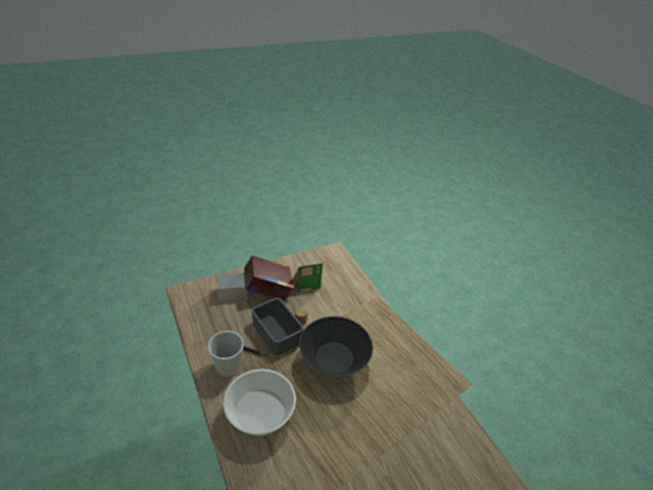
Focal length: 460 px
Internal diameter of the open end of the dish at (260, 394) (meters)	0.13 m
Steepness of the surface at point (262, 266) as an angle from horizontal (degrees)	28°
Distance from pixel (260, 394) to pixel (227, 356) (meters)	0.12 m
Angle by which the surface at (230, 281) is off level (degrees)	0°
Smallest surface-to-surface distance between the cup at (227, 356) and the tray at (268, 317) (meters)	0.07 m
